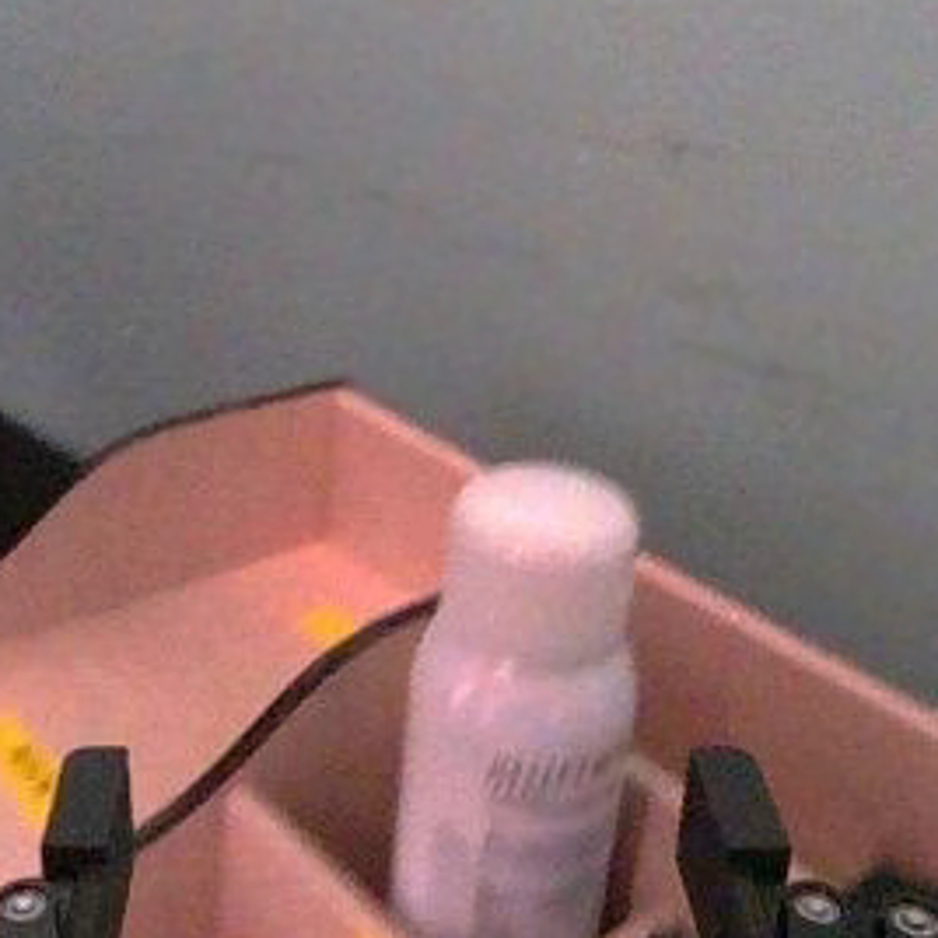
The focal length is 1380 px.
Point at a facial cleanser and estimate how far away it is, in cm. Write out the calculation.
Pixel: (526, 722)
Endpoints: (407, 714), (632, 744)
Size in pixels = √((632 - 407)² + (744 - 714)²) = 227 px
True size ≈ 4.3 cm
Depth = focal length · true size / size in pixels = 1380 · 4.3 / 227 = 26.1 cm
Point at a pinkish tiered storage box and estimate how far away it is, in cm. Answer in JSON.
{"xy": [78, 708], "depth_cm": 36.6}
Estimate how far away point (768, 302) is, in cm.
40.6
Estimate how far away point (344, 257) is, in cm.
52.9
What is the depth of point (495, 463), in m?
0.50
